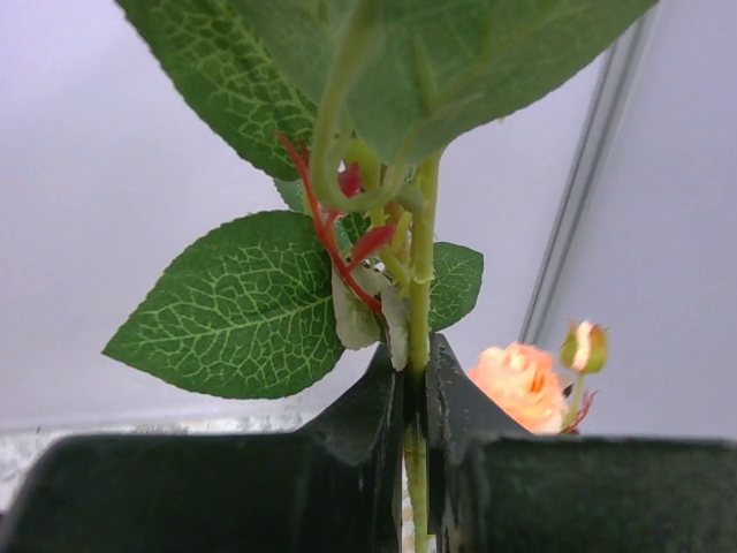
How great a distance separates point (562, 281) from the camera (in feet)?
2.32

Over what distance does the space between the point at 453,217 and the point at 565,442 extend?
2.096 ft

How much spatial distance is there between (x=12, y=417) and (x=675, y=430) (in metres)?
0.88

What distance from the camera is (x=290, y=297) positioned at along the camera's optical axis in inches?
4.00

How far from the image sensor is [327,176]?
0.09m

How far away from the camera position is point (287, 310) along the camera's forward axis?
0.10 m

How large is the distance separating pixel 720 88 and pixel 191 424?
31.15 inches

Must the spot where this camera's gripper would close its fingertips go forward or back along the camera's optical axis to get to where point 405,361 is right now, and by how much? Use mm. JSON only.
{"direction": "back", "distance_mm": 35}

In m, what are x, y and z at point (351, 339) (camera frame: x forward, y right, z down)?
(0.113, -0.003, 0.014)

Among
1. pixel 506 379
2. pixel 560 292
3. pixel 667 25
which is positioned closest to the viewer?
pixel 506 379

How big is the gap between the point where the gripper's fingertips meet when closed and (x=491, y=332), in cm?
67.0

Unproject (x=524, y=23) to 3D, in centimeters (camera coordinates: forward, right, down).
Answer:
(6.8, 2.2, -3.6)

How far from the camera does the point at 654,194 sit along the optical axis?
1.682 feet

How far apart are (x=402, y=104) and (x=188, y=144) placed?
53.7 cm

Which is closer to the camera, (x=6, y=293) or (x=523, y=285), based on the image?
(x=6, y=293)

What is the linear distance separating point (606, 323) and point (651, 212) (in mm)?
155

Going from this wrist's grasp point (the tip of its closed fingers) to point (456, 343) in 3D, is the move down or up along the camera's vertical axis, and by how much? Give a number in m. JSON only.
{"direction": "down", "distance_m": 0.088}

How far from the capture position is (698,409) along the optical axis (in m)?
0.45

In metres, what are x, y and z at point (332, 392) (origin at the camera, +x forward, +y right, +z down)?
(0.808, -0.056, 0.186)

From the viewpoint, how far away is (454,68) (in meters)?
0.07

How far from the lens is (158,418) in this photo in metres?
0.78

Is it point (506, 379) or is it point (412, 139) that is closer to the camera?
point (412, 139)

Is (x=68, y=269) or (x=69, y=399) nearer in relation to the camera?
(x=68, y=269)

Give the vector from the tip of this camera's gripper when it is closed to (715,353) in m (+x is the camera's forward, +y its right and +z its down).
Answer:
(0.284, 0.311, 0.052)

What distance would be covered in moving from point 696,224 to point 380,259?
469mm

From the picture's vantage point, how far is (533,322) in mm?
772

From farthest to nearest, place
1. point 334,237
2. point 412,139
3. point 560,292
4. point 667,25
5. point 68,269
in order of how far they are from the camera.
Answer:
point 560,292 > point 68,269 > point 667,25 > point 334,237 > point 412,139
